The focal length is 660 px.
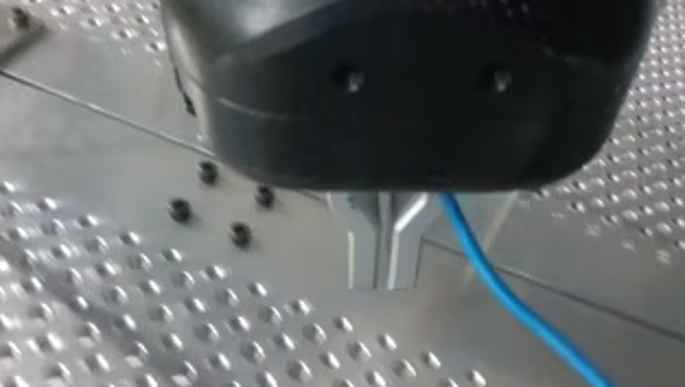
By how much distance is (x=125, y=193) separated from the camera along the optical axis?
31.2cm

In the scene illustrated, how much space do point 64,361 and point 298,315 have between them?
9.4 cm

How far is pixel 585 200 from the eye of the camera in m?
0.388

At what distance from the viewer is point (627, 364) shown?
305mm

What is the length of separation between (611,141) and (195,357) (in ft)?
1.021

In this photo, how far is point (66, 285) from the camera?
0.267 metres

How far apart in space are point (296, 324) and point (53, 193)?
0.127m

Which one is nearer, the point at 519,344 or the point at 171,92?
the point at 519,344

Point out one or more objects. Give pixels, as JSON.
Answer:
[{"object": "cable", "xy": [541, 335]}]

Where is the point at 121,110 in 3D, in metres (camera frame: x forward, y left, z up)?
(0.353, 0.116, 0.044)

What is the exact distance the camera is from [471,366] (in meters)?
0.285

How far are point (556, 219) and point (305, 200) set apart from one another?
0.142 meters

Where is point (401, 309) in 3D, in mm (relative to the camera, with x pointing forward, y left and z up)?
(299, -27, -53)

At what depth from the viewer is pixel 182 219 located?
30.6cm

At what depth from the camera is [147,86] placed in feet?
1.225

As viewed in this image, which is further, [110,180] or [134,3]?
[134,3]

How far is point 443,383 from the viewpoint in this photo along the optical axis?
275mm

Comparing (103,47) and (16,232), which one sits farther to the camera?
(103,47)
